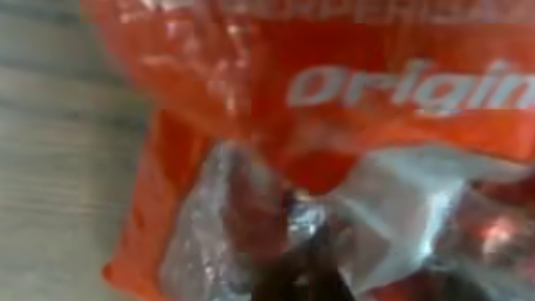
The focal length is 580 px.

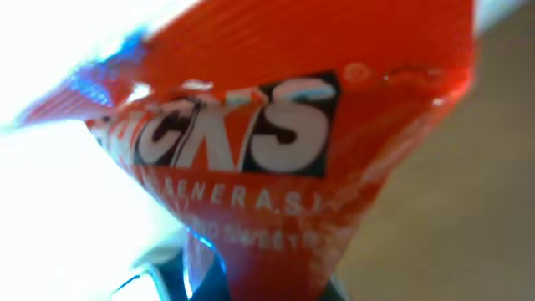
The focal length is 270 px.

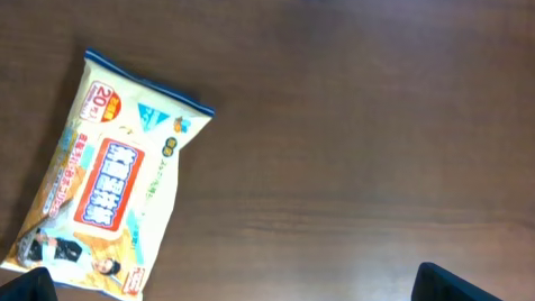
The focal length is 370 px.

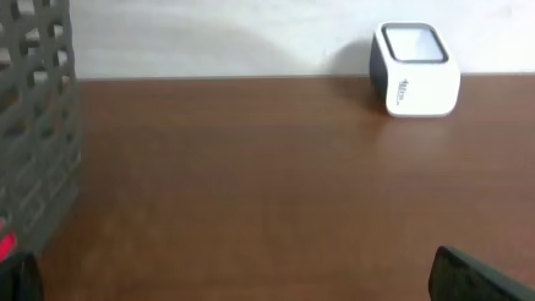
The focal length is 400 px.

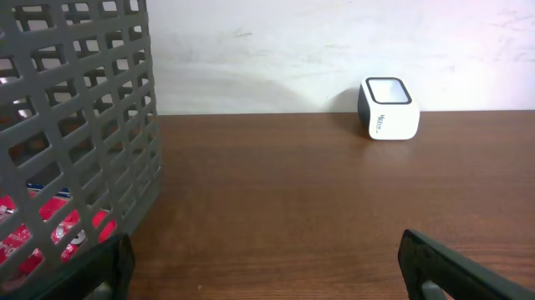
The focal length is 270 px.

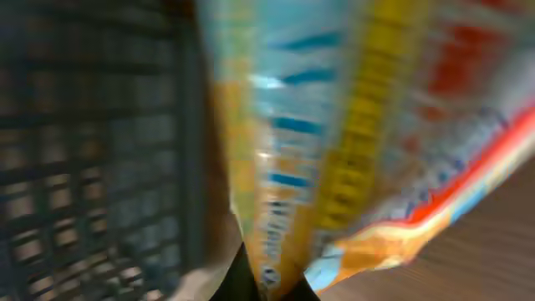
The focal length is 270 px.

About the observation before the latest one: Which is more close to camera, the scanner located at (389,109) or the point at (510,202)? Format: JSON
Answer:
{"answer": "point at (510,202)"}
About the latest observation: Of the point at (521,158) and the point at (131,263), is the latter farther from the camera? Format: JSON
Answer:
{"answer": true}
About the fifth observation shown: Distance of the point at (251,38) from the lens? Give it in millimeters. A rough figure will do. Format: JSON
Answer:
{"answer_mm": 551}
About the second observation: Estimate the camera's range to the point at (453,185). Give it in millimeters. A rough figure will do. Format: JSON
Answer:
{"answer_mm": 262}
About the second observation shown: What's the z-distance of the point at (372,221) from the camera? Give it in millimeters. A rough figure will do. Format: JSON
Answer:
{"answer_mm": 293}
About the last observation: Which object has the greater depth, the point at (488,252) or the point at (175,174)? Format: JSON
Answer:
{"answer": "point at (175,174)"}
